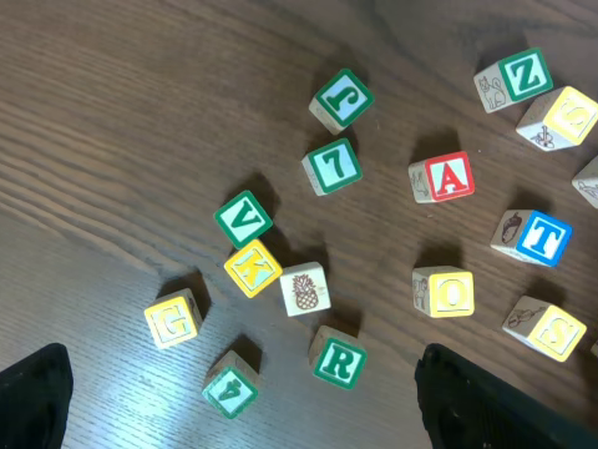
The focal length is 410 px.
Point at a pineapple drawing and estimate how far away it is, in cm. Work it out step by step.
Pixel: (305, 293)
Opposite edges: (302, 274), (308, 308)
Apparent size = √((308 - 302)² + (308 - 274)²) = 35 px
True size ≈ 2.3 cm
Depth = focal length · true size / apparent size = 410 · 2.3 / 35 = 26.9 cm
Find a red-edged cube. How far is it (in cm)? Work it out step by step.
Pixel: (441, 175)
Opposite edges: (437, 158), (446, 200)
Apparent size = √((446 - 437)² + (200 - 158)²) = 43 px
True size ≈ 2.9 cm
Depth = focal length · true size / apparent size = 410 · 2.9 / 43 = 27.7 cm
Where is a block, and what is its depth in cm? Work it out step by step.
Pixel: (541, 324)
Opposite edges: (531, 347), (557, 307)
Apparent size = √((557 - 531)² + (347 - 307)²) = 48 px
True size ≈ 3.2 cm
Depth = focal length · true size / apparent size = 410 · 3.2 / 48 = 27.3 cm
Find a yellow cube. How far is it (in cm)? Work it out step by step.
Pixel: (253, 268)
Opposite edges: (238, 250), (267, 286)
Apparent size = √((267 - 238)² + (286 - 250)²) = 46 px
True size ≈ 3.1 cm
Depth = focal length · true size / apparent size = 410 · 3.1 / 46 = 27.6 cm
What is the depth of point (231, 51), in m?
0.30
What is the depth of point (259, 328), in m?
0.31
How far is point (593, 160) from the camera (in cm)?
29.4
